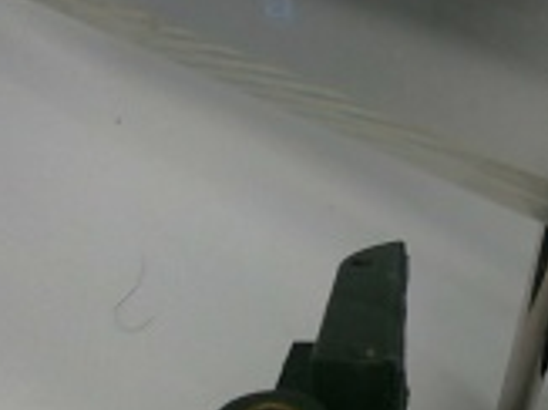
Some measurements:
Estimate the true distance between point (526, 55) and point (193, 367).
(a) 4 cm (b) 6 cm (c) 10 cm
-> (c)
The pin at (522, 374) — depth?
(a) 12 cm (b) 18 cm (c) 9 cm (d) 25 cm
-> (c)
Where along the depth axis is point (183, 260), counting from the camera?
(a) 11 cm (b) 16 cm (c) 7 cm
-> (b)
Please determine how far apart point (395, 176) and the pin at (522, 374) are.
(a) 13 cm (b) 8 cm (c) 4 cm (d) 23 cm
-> (b)
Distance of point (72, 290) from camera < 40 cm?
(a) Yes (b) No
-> (a)
